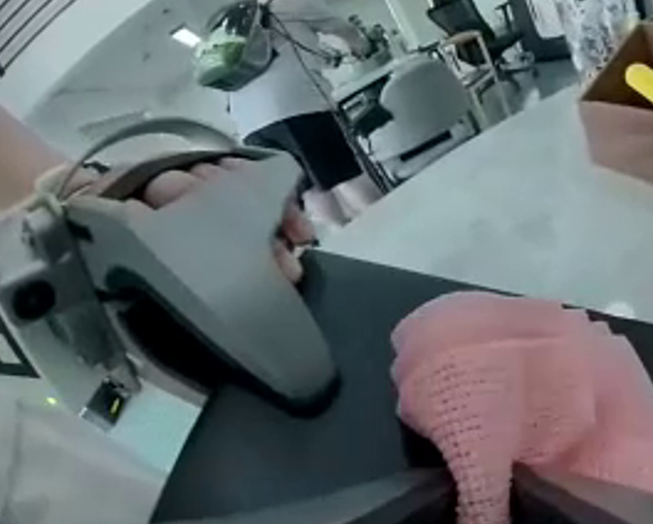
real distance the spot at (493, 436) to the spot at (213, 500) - 8.6cm
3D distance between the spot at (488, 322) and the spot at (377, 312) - 5.2cm
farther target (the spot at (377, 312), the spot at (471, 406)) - the spot at (377, 312)
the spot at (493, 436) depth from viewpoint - 8.6cm
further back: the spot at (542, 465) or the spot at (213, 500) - the spot at (213, 500)
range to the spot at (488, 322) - 10.2cm
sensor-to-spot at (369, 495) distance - 8.1cm
